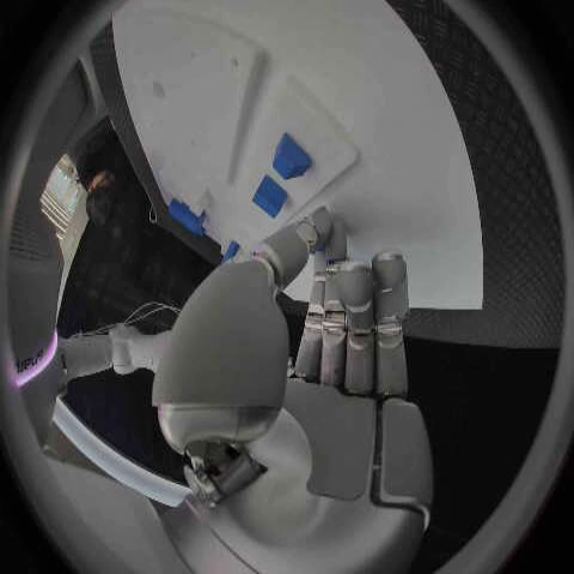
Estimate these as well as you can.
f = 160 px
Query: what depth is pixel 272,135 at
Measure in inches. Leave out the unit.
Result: 3.2
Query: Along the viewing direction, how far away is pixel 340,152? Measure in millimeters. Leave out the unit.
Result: 74
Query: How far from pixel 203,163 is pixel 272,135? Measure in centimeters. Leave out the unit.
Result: 9.0
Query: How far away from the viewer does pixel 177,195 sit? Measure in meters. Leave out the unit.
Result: 0.197
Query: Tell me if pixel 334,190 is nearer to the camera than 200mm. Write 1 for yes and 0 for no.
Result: 1
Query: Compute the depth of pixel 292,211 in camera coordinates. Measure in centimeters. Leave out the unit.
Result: 13.3
